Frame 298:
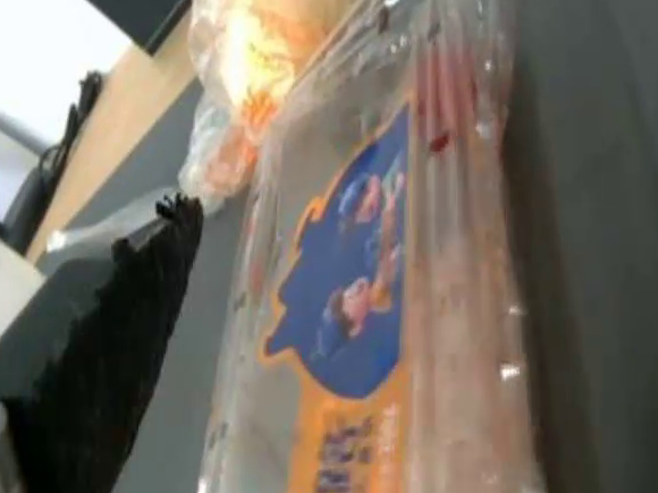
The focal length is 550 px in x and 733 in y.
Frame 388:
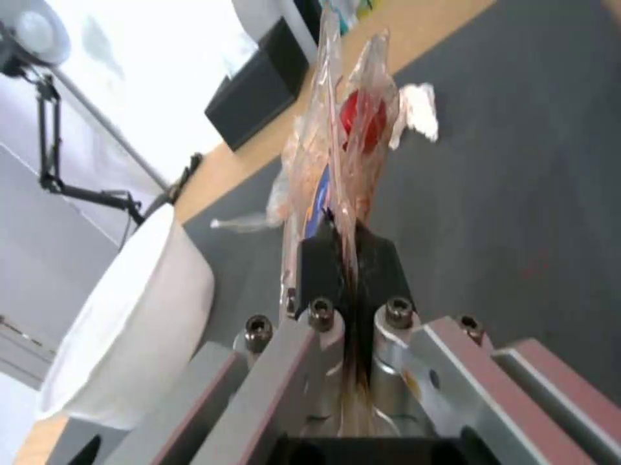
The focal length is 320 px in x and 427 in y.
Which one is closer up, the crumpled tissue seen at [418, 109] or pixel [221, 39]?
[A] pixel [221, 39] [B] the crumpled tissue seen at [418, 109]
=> B
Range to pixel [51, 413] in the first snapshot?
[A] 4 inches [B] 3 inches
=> B
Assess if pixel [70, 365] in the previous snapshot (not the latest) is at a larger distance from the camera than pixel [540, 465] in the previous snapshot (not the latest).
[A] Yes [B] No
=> B
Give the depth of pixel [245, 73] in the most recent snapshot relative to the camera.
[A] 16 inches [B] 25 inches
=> B
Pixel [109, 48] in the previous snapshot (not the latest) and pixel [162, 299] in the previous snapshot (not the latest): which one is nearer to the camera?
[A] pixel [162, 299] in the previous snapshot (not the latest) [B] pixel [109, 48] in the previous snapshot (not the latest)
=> A
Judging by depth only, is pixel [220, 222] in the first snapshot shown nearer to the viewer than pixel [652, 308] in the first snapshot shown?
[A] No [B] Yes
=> A
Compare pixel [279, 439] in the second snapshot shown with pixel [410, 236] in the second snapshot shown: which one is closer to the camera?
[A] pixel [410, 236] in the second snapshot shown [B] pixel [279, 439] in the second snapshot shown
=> B
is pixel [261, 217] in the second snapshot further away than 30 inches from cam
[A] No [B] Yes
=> A
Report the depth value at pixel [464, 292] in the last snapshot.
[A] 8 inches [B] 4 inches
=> A
